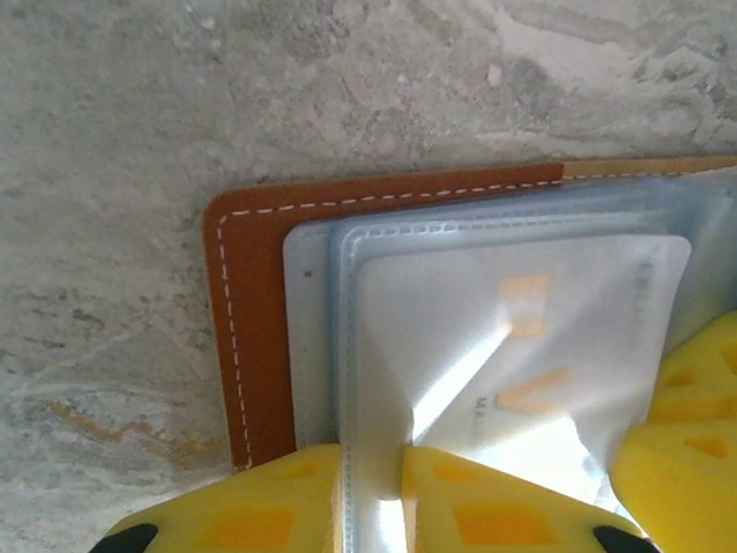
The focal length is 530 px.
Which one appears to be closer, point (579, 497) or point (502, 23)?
point (502, 23)

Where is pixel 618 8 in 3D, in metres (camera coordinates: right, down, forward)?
(0.039, -0.041, 0.081)

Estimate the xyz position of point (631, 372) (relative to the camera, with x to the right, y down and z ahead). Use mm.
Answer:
(48, 17, 95)

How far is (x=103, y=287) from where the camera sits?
0.243 feet

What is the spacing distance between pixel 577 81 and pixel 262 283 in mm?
59

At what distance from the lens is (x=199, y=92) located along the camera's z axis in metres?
0.07

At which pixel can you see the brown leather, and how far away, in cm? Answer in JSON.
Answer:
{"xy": [246, 328], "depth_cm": 8.0}

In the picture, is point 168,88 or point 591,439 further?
point 591,439

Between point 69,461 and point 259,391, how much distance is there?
0.03 meters

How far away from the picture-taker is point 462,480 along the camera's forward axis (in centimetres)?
7.5

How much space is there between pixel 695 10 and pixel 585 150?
2.8cm

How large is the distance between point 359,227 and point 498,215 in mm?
22

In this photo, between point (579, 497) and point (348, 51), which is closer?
point (348, 51)

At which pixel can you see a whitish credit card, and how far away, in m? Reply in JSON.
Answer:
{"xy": [523, 343], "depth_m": 0.088}

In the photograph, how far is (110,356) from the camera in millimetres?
79

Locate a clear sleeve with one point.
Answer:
(335, 355)

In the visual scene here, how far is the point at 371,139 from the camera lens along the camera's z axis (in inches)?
3.04

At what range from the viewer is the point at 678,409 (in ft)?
0.32

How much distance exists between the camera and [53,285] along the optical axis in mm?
72

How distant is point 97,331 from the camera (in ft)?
0.25
